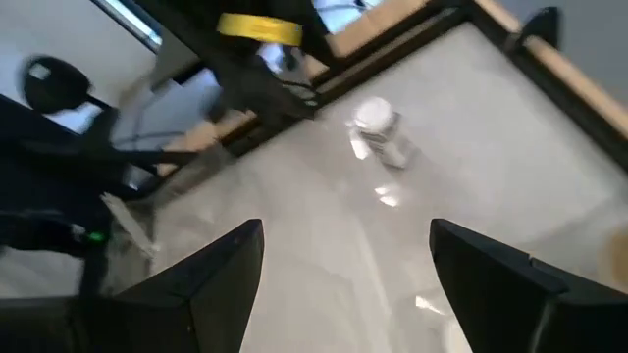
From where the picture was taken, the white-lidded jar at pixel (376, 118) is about 37.7 centimetres away.
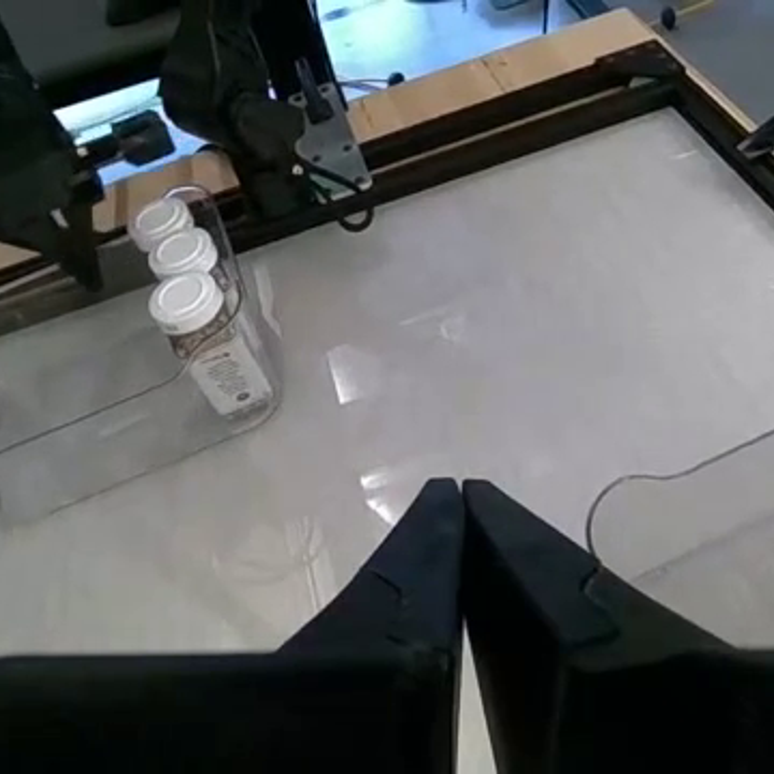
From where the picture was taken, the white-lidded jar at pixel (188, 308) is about 44.4 centimetres away.
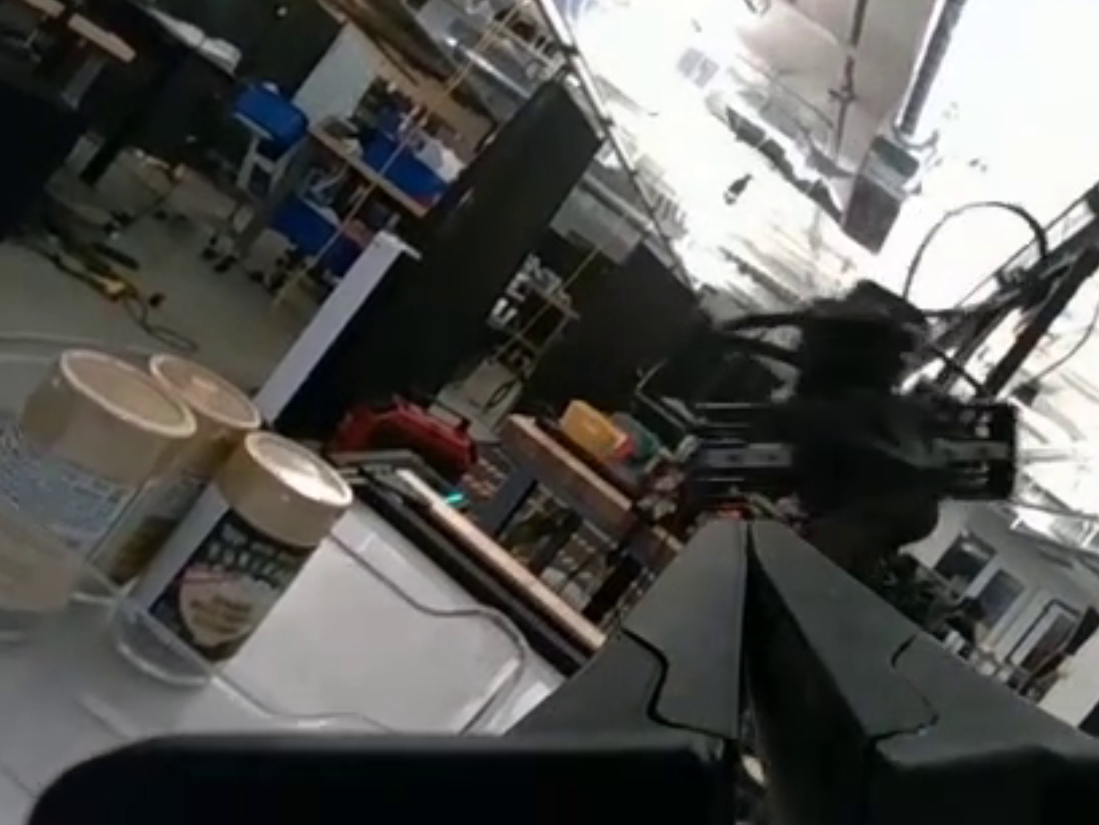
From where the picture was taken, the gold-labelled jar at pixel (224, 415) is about 42.2 centimetres away.
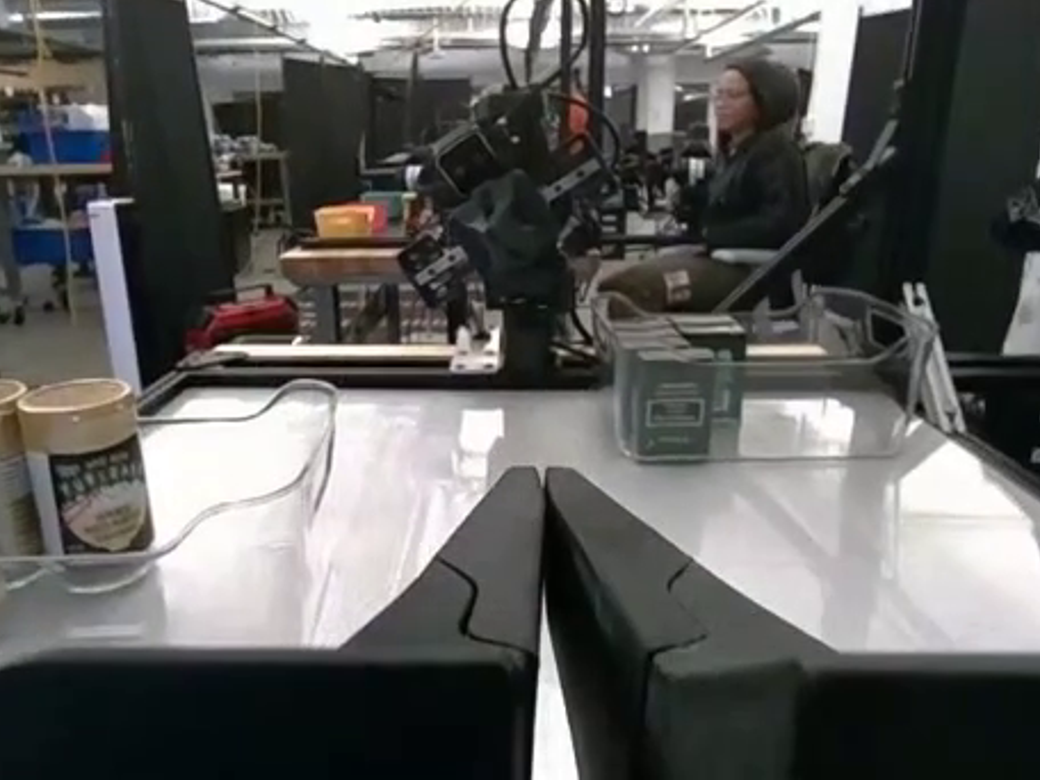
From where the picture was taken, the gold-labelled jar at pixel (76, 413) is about 39.4 centimetres away.
